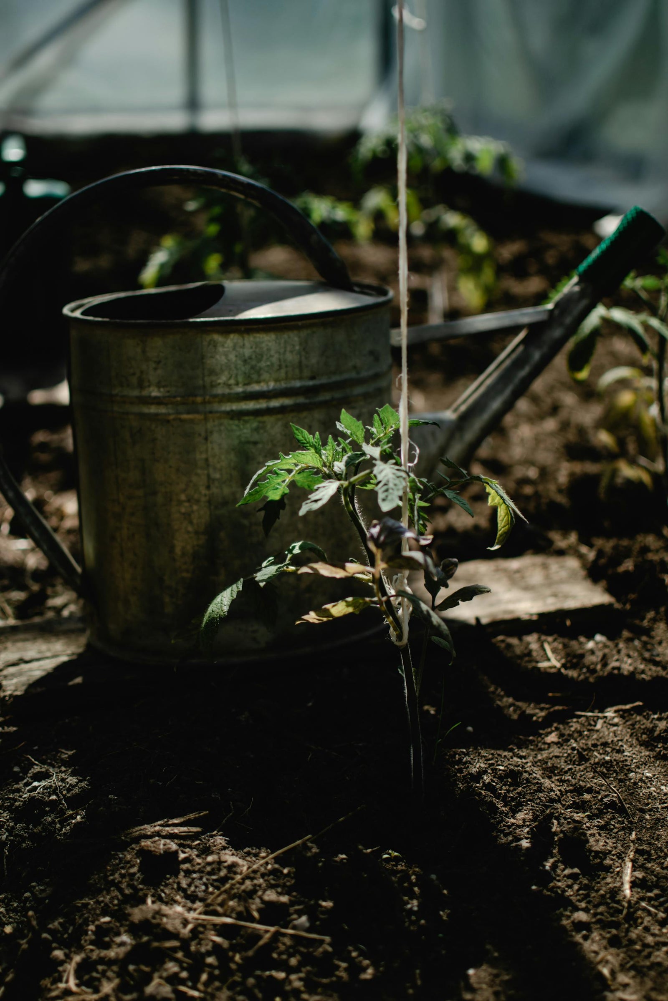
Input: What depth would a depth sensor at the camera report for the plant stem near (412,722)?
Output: Depth: 0.733 m.
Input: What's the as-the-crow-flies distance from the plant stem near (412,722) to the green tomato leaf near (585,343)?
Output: Looks like 0.352 m.
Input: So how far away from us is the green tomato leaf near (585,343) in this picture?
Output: I'd estimate 0.951 m.
